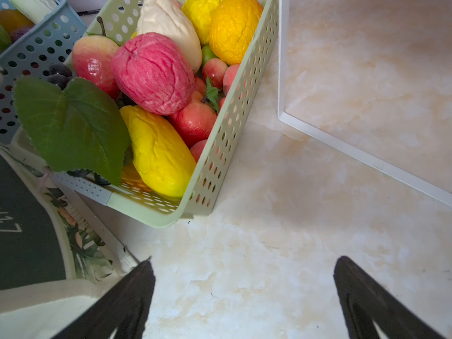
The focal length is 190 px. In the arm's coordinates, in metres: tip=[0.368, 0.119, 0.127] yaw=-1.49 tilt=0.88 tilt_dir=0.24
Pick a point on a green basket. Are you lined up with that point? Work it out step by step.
Green basket: pixel (146, 207)
Where the gripper would land if lowered straight down: (264, 256)
Offset right in the image ~ -0.081 m
Offset up in the image ~ 0.036 m
Image right, in the arm's axes = (cos(yaw), sin(yaw)) = (cos(-1.49), sin(-1.49)) = (0.081, -0.997)
Image up, in the arm's axes = (-sin(yaw), cos(yaw)) = (0.997, 0.081)
Move = offset right * image right + offset up * image up = -0.081 * (0.081, -0.997) + 0.036 * (0.997, 0.081) = (0.029, 0.084) m
New position = tip + move = (0.368, 0.119) + (0.029, 0.084) = (0.397, 0.203) m
Distance to move = sqrt(0.029**2 + 0.084**2) = 0.089 m
Lined up (within 0.02 m)? 0.089 >= 0.02, so no
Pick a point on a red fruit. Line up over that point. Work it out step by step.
Red fruit: pixel (214, 68)
Where the gripper would land if lowered straight down: (264, 256)
Offset right in the image ~ -0.048 m
Offset up in the image ~ 0.201 m
Image right, in the arm's axes = (cos(yaw), sin(yaw)) = (cos(-1.49), sin(-1.49)) = (0.081, -0.997)
Image up, in the arm's axes = (-sin(yaw), cos(yaw)) = (0.997, 0.081)
Move = offset right * image right + offset up * image up = -0.048 * (0.081, -0.997) + 0.201 * (0.997, 0.081) = (0.197, 0.064) m
New position = tip + move = (0.368, 0.119) + (0.197, 0.064) = (0.565, 0.183) m
Distance to move = sqrt(0.197**2 + 0.064**2) = 0.207 m
Lined up to begin with (within 0.02 m)? 0.207 >= 0.02, so no
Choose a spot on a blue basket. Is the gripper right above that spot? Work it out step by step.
Blue basket: pixel (43, 48)
Where the gripper would land if lowered straight down: (264, 256)
Offset right in the image ~ -0.300 m
Offset up in the image ~ 0.257 m
Image right, in the arm's axes = (cos(yaw), sin(yaw)) = (cos(-1.49), sin(-1.49)) = (0.081, -0.997)
Image up, in the arm's axes = (-sin(yaw), cos(yaw)) = (0.997, 0.081)
Move = offset right * image right + offset up * image up = -0.300 * (0.081, -0.997) + 0.257 * (0.997, 0.081) = (0.232, 0.320) m
New position = tip + move = (0.368, 0.119) + (0.232, 0.320) = (0.600, 0.439) m
Distance to move = sqrt(0.232**2 + 0.320**2) = 0.395 m
Lined up (within 0.02 m)? 0.395 >= 0.02, so no
